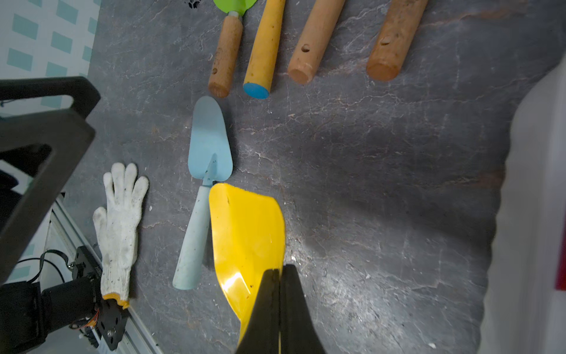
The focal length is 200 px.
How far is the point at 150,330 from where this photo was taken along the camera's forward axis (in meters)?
0.289

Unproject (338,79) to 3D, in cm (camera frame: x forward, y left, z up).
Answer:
(17.5, -5.3, 7.6)

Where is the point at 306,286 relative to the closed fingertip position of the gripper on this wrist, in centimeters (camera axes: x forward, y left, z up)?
(8.6, -2.5, -4.7)

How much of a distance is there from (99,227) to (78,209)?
0.453 ft

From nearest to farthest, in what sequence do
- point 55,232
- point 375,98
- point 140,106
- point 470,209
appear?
point 470,209, point 375,98, point 140,106, point 55,232

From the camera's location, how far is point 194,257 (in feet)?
0.695

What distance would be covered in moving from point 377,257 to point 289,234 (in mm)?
76

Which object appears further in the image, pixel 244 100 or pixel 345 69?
pixel 244 100

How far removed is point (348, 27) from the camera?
0.173 meters

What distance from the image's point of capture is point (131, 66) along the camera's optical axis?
34.8 centimetres

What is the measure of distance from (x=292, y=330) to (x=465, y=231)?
0.138 meters

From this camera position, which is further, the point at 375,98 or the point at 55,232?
the point at 55,232

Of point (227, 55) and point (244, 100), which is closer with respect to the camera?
point (227, 55)

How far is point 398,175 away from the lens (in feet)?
0.493

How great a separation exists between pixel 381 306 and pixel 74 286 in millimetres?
457

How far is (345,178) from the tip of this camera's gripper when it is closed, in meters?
0.103

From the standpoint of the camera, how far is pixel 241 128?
0.741ft

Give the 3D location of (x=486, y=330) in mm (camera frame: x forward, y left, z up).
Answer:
(124, -130, -93)

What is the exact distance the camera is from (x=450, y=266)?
133mm

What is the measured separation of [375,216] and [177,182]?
0.248m

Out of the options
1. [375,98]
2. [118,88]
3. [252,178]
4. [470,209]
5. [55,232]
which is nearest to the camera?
[470,209]

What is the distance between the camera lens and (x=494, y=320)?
0.401 feet

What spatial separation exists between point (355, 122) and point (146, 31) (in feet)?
1.222

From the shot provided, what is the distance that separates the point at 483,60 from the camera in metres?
0.130

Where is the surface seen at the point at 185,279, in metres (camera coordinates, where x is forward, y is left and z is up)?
(0.205, 0.096, -0.104)

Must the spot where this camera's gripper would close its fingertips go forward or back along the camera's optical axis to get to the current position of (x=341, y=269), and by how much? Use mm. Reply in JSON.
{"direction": "forward", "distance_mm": 72}

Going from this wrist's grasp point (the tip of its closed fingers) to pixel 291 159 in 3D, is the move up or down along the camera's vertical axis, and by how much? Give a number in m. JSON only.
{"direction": "up", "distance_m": 0.062}
